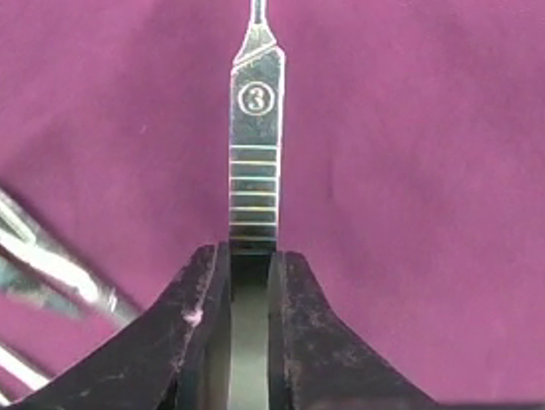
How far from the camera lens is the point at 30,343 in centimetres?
18.0

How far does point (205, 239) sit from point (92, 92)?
0.039 meters

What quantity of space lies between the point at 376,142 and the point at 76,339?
82 millimetres

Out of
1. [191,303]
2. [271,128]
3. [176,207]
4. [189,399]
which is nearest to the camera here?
[189,399]

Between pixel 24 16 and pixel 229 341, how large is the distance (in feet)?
0.246

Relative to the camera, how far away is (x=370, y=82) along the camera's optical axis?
15.3 centimetres

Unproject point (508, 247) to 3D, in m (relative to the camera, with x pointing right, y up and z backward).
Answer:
(0.050, -0.009, -0.165)

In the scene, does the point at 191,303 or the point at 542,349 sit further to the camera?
the point at 542,349

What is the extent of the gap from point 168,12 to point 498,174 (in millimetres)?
74

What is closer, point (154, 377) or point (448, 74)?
point (154, 377)

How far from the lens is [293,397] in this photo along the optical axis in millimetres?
79

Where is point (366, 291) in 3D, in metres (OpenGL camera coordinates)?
(0.021, -0.019, -0.171)

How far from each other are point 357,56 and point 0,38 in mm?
71

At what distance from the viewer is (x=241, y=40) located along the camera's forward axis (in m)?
0.151

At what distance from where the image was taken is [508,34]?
148 mm

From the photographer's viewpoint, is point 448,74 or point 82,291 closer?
point 448,74

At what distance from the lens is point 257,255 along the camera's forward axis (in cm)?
13.8

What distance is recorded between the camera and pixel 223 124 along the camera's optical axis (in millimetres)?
158

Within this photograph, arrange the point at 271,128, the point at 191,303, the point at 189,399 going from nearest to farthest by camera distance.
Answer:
the point at 189,399
the point at 191,303
the point at 271,128

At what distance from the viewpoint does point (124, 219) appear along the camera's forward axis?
6.58 inches

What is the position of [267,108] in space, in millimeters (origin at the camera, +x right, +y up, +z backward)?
(-1, 17, -134)

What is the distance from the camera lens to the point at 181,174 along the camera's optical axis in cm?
16.3
